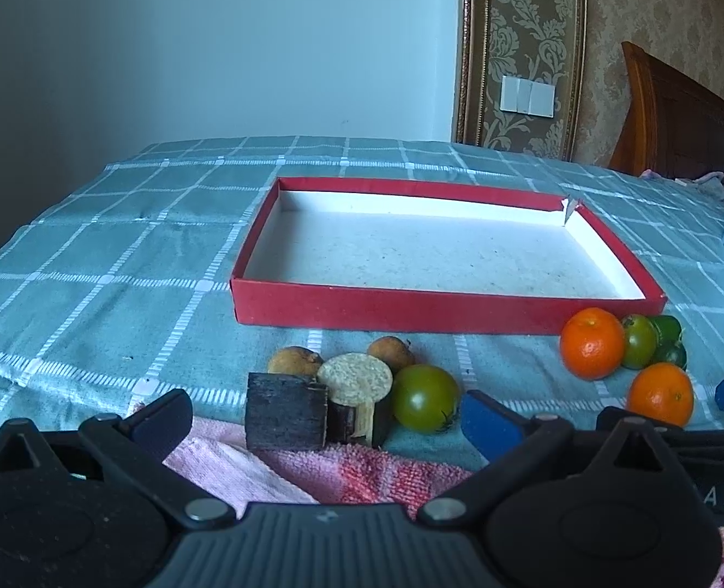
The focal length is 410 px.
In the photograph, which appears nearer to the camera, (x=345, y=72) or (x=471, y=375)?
(x=471, y=375)

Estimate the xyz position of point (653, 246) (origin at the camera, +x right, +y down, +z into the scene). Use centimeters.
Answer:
(36.8, -5.8, 41.2)

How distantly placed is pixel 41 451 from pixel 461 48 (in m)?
0.971

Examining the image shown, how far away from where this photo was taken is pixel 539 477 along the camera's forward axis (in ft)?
0.250

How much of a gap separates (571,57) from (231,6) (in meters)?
0.857

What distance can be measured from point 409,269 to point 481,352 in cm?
9.6

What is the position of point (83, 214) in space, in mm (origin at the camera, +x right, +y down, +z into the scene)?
(-323, -94, 389)

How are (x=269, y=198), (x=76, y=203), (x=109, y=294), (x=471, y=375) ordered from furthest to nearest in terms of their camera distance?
(x=76, y=203) → (x=269, y=198) → (x=109, y=294) → (x=471, y=375)

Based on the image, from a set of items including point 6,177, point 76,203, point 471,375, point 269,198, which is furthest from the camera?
point 6,177

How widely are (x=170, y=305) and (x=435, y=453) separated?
20.0 cm

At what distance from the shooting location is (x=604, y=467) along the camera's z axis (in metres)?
0.067

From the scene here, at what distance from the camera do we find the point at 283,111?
0.844 m

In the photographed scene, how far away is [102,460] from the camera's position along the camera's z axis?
0.068 meters

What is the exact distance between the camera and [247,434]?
0.511 feet

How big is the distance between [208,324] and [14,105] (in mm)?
921

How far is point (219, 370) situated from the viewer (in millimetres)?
217

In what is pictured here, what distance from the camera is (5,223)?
74.2cm

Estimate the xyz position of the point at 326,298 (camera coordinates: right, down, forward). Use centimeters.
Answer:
(-2.0, 0.2, 23.3)

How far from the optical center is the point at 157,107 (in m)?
0.756

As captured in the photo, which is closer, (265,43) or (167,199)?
(167,199)

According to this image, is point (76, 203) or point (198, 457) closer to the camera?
point (198, 457)

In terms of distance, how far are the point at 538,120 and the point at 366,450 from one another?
102.9 centimetres

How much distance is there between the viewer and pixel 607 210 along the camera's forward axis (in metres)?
0.495
